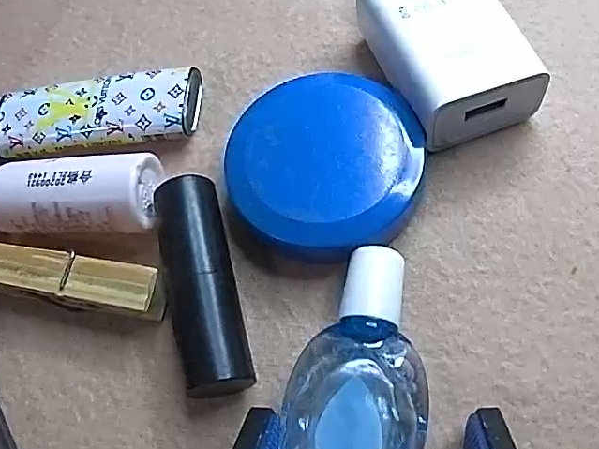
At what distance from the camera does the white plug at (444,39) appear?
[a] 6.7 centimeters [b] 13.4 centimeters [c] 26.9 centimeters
b

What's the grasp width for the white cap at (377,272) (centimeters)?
1.3 centimeters

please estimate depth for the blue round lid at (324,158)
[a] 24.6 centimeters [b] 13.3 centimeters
b

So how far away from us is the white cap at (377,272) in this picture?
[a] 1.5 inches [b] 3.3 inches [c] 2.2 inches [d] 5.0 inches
d

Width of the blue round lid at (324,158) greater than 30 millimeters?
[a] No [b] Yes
b

